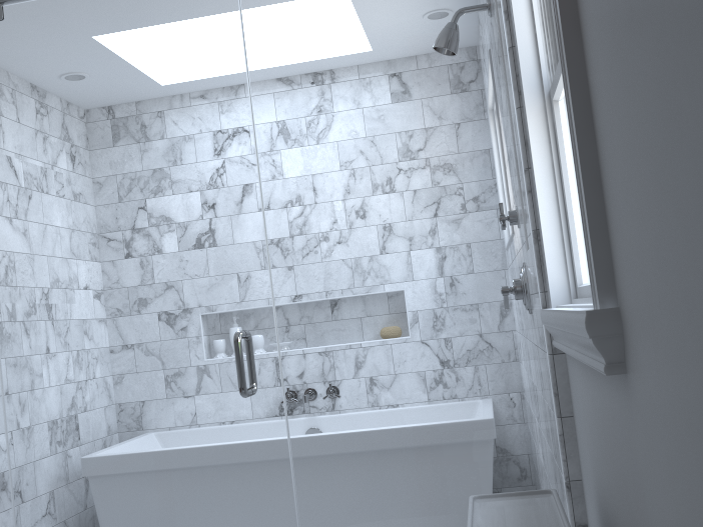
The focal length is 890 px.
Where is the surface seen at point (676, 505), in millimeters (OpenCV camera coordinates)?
(374, 279, 1028)

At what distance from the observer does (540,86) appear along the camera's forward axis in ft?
7.29

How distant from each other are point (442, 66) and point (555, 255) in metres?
5.65

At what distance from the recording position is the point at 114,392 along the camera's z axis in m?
6.45

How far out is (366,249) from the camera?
6791mm

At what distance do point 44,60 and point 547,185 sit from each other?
5.74 meters

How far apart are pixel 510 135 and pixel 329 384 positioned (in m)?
2.11

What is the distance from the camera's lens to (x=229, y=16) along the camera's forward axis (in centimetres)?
761

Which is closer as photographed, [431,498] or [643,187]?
[643,187]

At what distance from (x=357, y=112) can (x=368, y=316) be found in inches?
70.8

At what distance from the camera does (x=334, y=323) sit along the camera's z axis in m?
6.60

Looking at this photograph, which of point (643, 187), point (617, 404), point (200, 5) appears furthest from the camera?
point (200, 5)

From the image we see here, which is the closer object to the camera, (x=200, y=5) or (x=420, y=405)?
(x=420, y=405)

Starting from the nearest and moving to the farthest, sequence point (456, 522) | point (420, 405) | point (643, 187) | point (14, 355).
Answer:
point (643, 187) < point (456, 522) < point (14, 355) < point (420, 405)

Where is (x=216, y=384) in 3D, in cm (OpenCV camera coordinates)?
(-97, 87, 634)

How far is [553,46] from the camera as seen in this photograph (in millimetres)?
2221

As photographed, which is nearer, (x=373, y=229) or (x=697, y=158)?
(x=697, y=158)

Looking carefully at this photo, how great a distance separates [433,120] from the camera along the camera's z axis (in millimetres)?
7359

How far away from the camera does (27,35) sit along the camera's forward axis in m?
6.77

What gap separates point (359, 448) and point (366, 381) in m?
0.97

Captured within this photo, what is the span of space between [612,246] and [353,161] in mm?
5948

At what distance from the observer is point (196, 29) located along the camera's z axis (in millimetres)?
7571

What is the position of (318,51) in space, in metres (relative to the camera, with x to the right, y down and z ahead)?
(-0.27, -1.77, 7.43)
